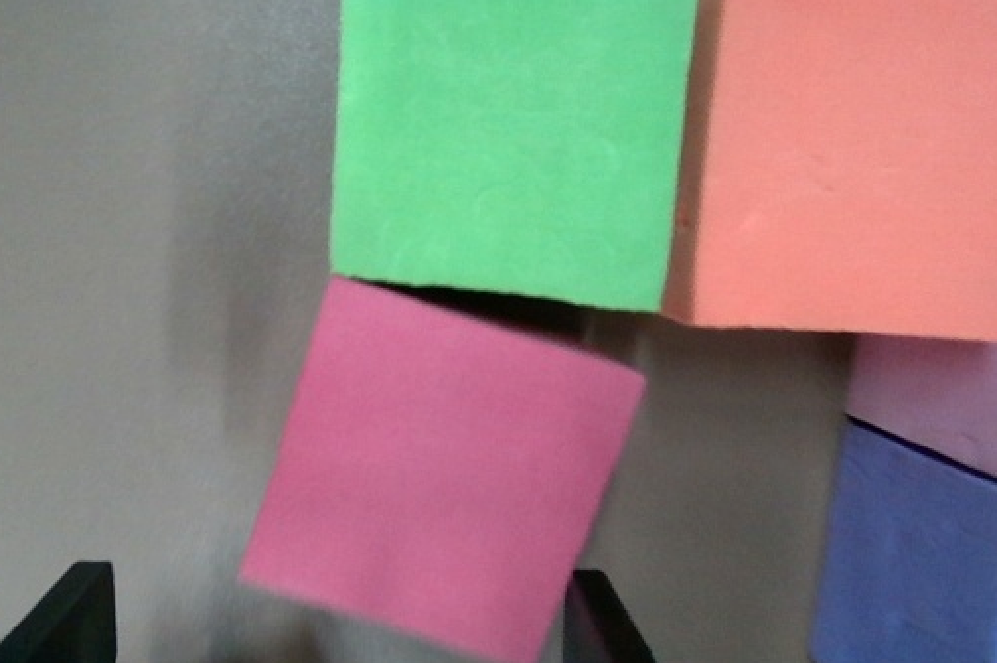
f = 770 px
Q: Suppose something hits the green block located at x=512, y=75 on the side opposite the orange block located at x=845, y=198. Does the green block located at x=512, y=75 move right or left in the image?
A: right
Q: Poking the orange block located at x=845, y=198 so it drifts toward the pink block located at x=451, y=444: left or right side, as the camera sees it?
A: right
